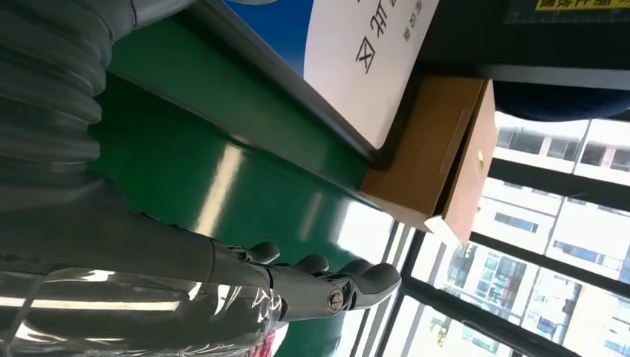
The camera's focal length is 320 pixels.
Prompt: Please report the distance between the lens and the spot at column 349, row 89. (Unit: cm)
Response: 34.4 centimeters from the camera.

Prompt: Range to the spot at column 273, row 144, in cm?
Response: 33.1 centimeters from the camera.

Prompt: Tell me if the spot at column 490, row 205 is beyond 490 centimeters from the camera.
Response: no

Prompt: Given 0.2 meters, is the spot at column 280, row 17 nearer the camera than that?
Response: no

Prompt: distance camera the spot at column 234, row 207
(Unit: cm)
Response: 33.4 centimeters or so.

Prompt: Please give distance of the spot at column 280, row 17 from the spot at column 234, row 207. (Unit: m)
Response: Around 0.185 meters, point to point.

